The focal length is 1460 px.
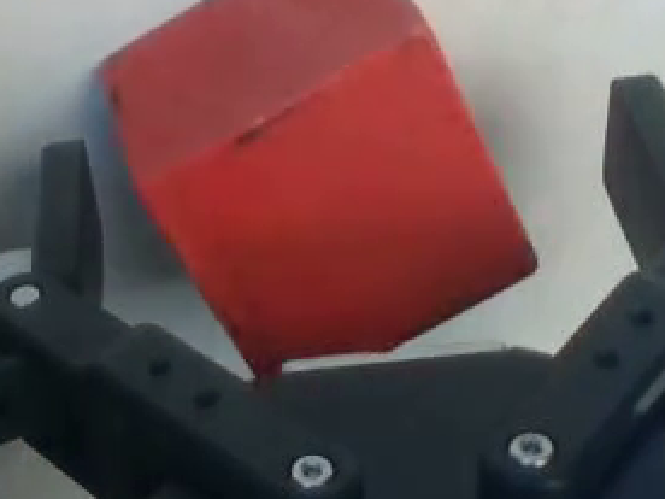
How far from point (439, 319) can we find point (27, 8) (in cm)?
8.5

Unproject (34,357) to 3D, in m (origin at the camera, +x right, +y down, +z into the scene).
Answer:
(-0.035, 0.013, 0.169)

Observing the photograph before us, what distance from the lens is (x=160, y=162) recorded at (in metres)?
0.216

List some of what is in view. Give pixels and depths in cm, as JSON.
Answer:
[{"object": "cube", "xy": [324, 153], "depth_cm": 21.8}]

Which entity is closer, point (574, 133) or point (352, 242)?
point (352, 242)

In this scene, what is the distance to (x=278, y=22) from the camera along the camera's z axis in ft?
0.764

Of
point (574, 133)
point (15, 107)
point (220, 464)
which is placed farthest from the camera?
point (574, 133)

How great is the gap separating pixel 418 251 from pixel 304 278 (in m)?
0.018

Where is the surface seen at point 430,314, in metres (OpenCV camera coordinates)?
(0.015, 0.010, 0.236)

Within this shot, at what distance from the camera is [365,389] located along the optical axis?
0.157m

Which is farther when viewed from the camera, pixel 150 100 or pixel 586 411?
pixel 150 100

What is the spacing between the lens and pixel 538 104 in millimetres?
279

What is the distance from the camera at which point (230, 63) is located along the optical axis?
230 mm

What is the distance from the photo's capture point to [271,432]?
140 millimetres

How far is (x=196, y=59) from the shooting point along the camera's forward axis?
236mm

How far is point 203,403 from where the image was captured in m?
0.149

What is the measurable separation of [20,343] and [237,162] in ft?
0.184

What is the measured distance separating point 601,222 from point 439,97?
8.8 centimetres
